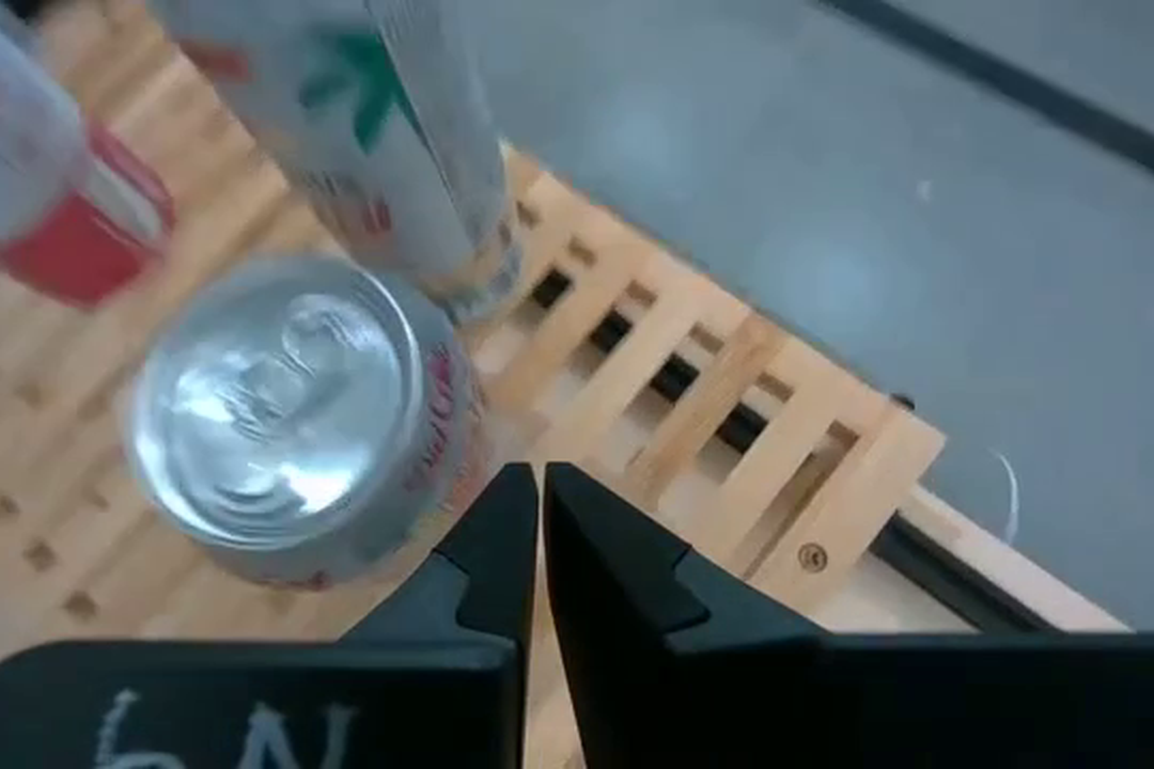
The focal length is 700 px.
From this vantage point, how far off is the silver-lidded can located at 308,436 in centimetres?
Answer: 12.1cm.
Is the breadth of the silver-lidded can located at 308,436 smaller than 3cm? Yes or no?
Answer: No.
